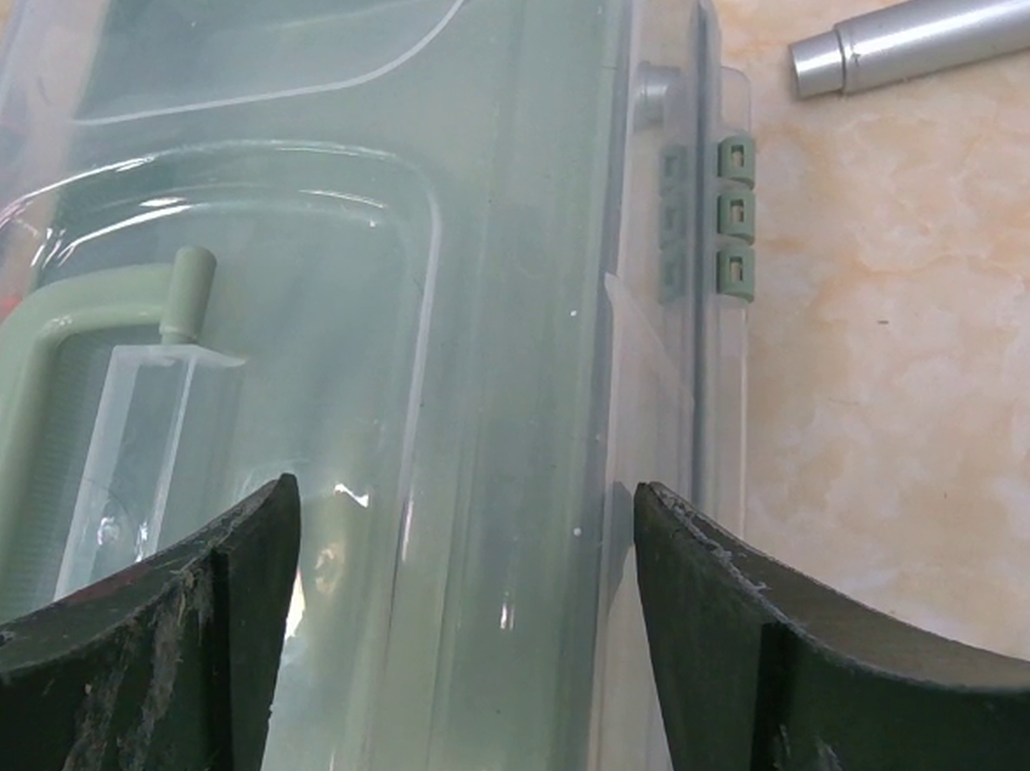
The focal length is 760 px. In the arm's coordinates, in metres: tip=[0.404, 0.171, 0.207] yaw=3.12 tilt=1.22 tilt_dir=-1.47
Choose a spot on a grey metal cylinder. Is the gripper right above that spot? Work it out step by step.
Grey metal cylinder: pixel (988, 21)
Spot straight below the gripper: (618, 584)
Error right in the picture ~ 0.177 m
Error up in the picture ~ 0.230 m
Picture right, in the arm's axes = (cos(yaw), sin(yaw)) = (cos(3.12), sin(3.12)) = (-1.000, 0.022)
Picture up, in the arm's axes = (-sin(yaw), cos(yaw)) = (-0.022, -1.000)
Move = error right * picture right + error up * picture up = 0.177 * (-1.000, 0.022) + 0.230 * (-0.022, -1.000) = (-0.182, -0.226) m
New position = tip + move = (0.404, 0.171) + (-0.182, -0.226) = (0.222, -0.055) m
Distance to move = sqrt((-0.182)**2 + (-0.226)**2) = 0.290 m
Lined up (within 0.02 m)? 0.290 >= 0.02, so no
